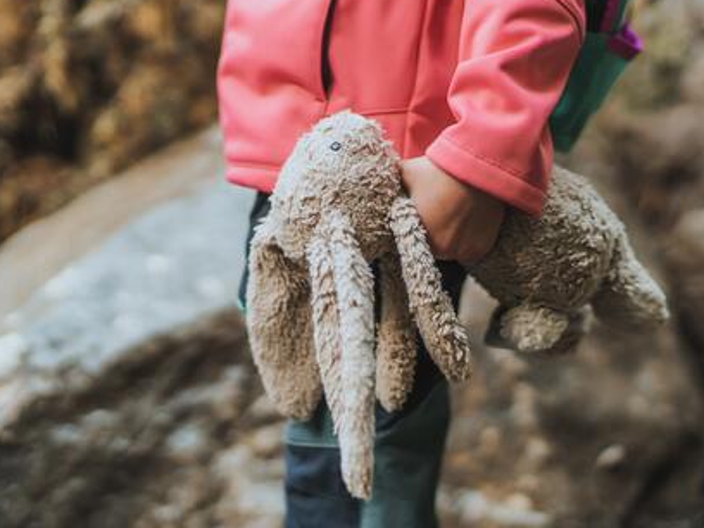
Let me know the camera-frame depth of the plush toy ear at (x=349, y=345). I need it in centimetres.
Roughly 80.6 centimeters.
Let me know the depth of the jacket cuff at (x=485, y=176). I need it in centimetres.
Roughly 83.0 centimeters.
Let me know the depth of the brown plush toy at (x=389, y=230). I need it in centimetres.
Roughly 84.1 centimeters.
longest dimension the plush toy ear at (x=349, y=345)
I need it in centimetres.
Roughly 17.9 centimeters.
